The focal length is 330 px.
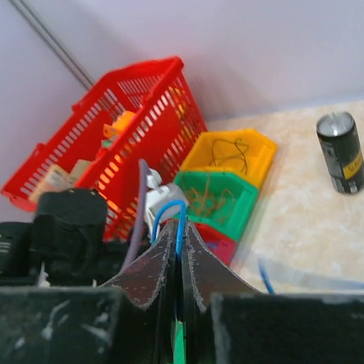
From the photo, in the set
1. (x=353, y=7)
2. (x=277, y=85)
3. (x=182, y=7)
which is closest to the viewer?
(x=353, y=7)

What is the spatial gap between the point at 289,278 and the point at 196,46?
568 mm

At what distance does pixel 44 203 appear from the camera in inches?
12.92

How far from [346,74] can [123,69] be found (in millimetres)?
548

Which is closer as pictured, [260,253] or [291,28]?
[260,253]

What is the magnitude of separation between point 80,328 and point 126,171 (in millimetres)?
645

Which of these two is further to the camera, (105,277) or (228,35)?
(228,35)

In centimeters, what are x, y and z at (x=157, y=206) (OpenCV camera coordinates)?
(-2.8, 2.7, 37.0)

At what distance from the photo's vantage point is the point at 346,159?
1.639 feet

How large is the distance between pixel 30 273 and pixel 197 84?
2.224ft

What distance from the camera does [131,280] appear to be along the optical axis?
0.264 ft

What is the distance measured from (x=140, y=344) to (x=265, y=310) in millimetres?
20

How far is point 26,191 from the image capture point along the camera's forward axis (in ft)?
2.646

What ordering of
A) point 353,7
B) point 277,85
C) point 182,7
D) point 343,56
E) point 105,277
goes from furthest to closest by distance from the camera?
1. point 277,85
2. point 182,7
3. point 343,56
4. point 353,7
5. point 105,277

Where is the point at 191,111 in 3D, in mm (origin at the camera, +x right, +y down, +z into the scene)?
(23, -171, 791)

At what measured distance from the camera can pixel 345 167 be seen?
0.512 m

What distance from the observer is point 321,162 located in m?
0.641

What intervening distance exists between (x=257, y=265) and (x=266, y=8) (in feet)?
1.641

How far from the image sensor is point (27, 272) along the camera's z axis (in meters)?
0.339

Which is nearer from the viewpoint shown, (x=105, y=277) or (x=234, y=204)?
(x=105, y=277)

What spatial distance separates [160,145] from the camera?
2.384 ft

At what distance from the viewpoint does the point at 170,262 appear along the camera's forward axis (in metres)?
0.097

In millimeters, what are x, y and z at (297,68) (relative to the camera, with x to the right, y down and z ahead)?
(259, -253, 716)
